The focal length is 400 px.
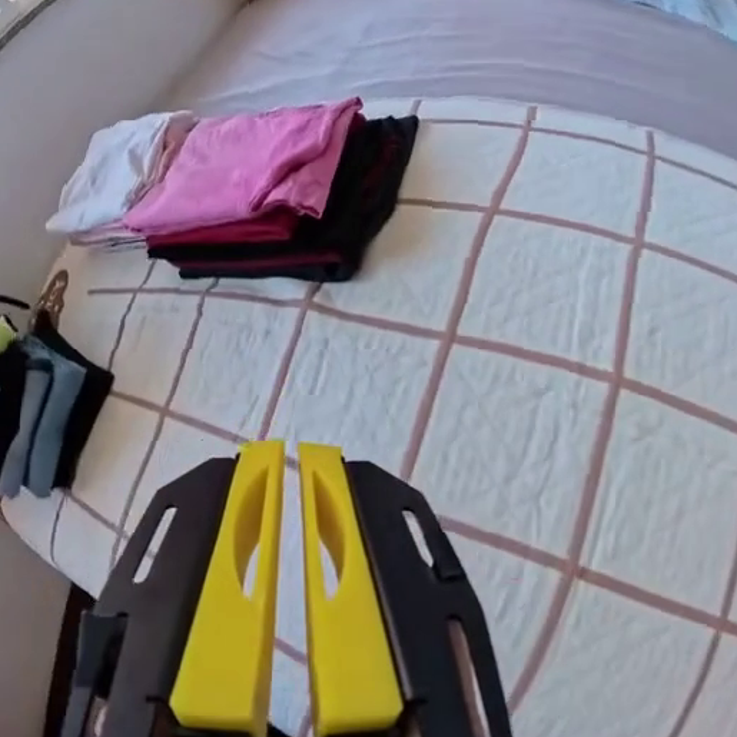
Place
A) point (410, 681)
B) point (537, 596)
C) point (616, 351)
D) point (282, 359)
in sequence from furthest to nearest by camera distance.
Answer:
point (282, 359), point (616, 351), point (537, 596), point (410, 681)

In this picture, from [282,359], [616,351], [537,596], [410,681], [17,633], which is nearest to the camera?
[410,681]

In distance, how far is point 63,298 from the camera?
2.374 feet

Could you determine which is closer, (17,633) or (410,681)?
(410,681)

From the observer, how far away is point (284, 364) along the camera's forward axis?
472 mm

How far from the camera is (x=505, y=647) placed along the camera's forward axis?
285 millimetres

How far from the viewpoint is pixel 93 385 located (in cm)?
54.5

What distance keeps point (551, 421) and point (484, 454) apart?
7.2 centimetres

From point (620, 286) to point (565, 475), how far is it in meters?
0.216

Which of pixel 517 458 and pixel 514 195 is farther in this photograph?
pixel 514 195

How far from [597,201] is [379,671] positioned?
1.818 ft

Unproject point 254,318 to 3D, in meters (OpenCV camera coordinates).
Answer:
(-0.144, -0.069, 0.514)

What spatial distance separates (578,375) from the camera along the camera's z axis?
1.229 ft

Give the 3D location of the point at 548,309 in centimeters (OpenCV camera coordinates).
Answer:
(18.6, -6.9, 41.2)

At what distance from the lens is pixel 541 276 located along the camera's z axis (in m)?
0.430

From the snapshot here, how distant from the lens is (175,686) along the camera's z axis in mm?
45

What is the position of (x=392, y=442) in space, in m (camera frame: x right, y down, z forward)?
(0.025, 0.072, 0.396)

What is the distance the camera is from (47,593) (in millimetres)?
874

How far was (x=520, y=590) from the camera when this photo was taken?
12.02 inches

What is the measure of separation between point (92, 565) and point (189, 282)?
45.7cm

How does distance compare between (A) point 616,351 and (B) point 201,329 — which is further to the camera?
(B) point 201,329

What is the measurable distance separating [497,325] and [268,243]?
0.282m

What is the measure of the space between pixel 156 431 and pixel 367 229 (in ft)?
1.236
